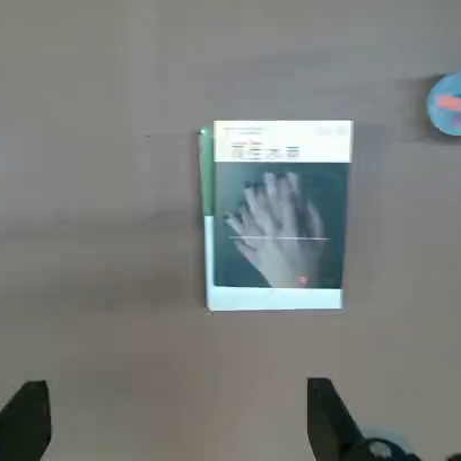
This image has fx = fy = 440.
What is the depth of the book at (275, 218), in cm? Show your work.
Physical size ≈ 24.2 cm
Edges: (275, 121), (275, 309)
Size in pixels = 309 − 121 = 188 px
Distance = focal length × physical size / size in pixels = 440 × 24.2 / 188 = 56.6 cm
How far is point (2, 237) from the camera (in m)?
0.622
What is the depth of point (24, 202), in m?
0.613
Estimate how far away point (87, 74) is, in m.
0.585
